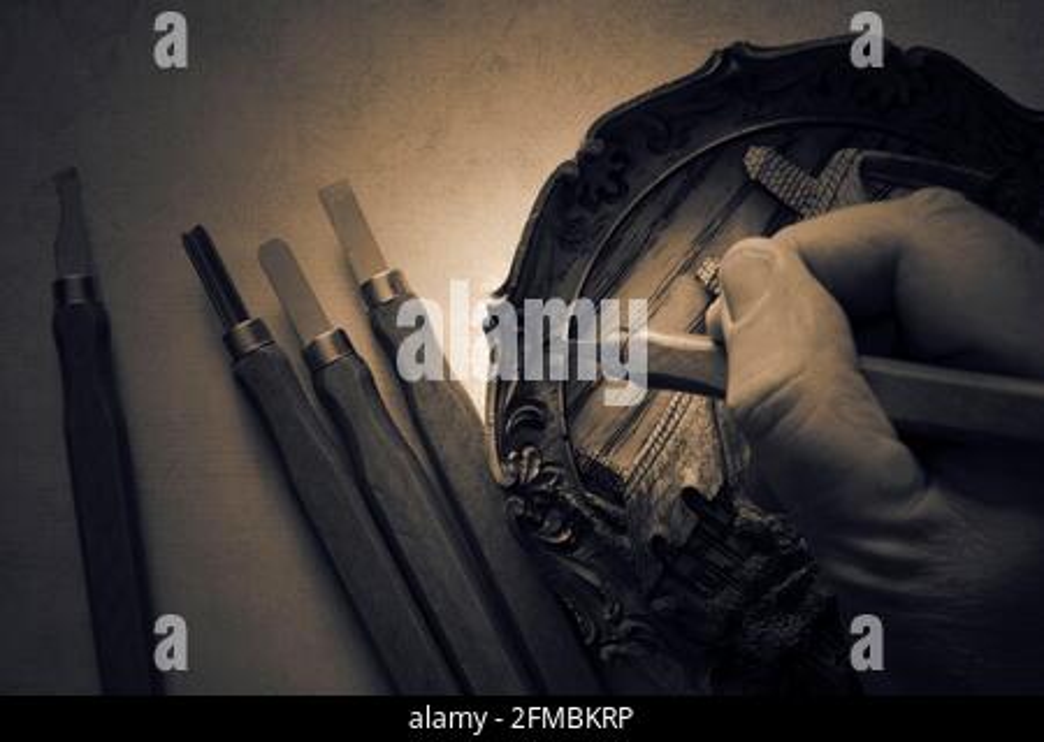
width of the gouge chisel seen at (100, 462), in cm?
1.8 centimetres
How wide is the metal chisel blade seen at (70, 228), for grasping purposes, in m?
0.009 metres
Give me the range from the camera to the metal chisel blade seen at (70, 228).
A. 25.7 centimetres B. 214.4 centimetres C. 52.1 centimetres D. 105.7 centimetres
C
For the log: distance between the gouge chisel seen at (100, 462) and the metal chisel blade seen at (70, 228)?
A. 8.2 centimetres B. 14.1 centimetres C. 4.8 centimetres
A
